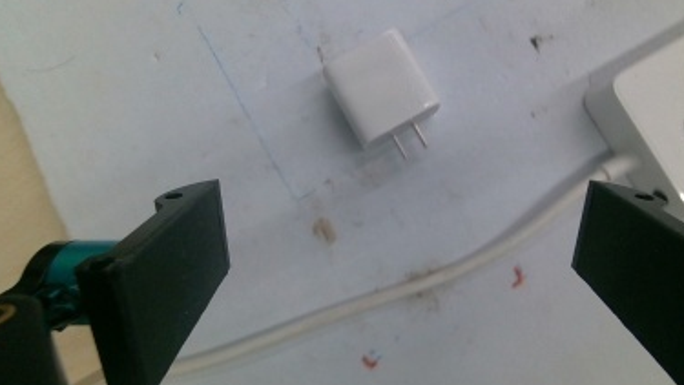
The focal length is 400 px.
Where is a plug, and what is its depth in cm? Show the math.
Position in the image: (382, 88)
Edge pixels: (347, 119), (426, 76)
Apparent span = √((426 - 347)² + (119 - 76)²) = 90 px
Actual span ≈ 4.7 cm
Distance from the camera = focal length · actual span / apparent span = 400 · 4.7 / 90 = 20.9 cm
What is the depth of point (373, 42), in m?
0.209
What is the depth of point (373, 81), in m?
0.209
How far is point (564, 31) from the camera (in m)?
0.228
